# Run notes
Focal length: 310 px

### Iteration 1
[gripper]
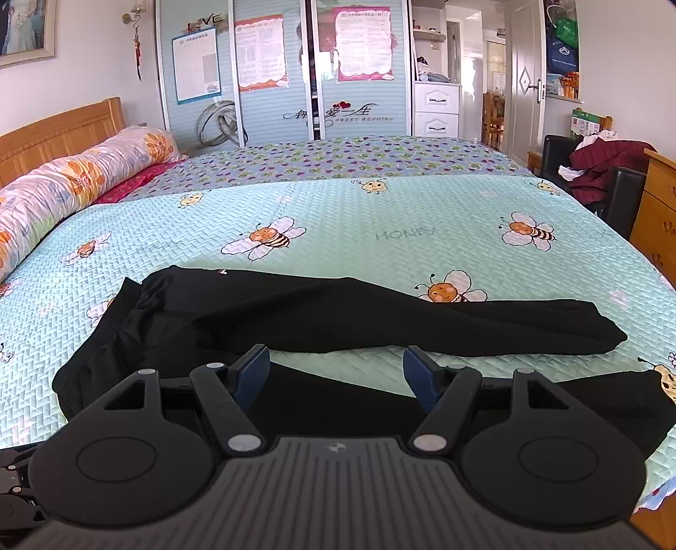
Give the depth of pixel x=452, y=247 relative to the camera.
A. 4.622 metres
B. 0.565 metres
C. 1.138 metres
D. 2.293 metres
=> B. 0.565 metres
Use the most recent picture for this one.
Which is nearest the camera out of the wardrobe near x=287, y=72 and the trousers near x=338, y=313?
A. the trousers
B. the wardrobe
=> A. the trousers
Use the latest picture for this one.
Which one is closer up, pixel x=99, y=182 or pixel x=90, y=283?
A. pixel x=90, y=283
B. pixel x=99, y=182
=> A. pixel x=90, y=283

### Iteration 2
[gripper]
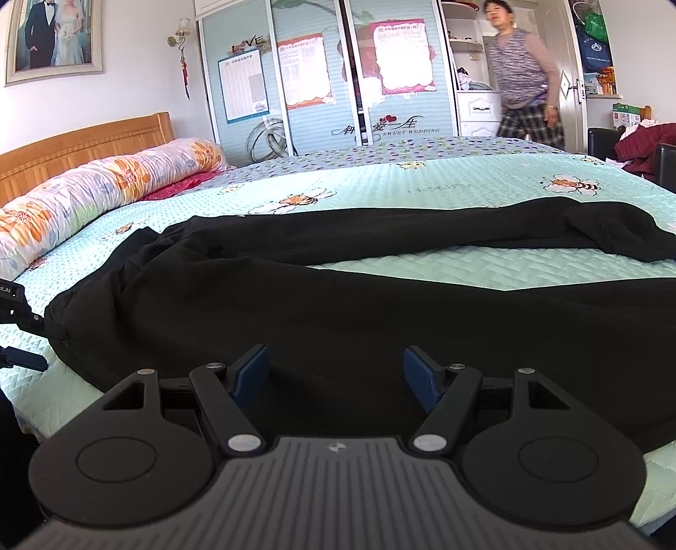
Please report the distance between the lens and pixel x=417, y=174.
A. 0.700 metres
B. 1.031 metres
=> A. 0.700 metres
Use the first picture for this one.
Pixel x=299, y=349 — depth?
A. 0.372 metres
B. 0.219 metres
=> A. 0.372 metres
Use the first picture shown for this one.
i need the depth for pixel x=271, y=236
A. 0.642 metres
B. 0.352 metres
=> A. 0.642 metres
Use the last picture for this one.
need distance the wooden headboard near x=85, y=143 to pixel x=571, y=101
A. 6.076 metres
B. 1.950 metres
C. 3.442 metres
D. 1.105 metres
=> C. 3.442 metres
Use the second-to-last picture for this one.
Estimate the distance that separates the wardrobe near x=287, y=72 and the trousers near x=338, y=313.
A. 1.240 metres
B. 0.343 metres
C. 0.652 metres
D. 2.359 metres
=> D. 2.359 metres
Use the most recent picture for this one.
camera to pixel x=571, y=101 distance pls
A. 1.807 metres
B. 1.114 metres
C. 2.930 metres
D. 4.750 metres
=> A. 1.807 metres
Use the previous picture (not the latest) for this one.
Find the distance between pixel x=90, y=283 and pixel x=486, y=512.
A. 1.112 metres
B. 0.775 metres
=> B. 0.775 metres
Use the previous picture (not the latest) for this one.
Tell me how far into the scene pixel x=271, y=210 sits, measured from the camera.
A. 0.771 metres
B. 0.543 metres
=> A. 0.771 metres
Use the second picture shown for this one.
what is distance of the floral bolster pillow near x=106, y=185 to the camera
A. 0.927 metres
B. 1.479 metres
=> A. 0.927 metres
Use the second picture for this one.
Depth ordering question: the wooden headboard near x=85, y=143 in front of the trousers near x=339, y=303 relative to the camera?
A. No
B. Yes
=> A. No
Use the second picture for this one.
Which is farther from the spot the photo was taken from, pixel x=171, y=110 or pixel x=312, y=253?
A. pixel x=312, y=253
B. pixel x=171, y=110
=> B. pixel x=171, y=110
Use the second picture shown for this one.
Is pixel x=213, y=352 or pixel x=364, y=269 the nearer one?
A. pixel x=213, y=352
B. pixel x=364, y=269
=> A. pixel x=213, y=352
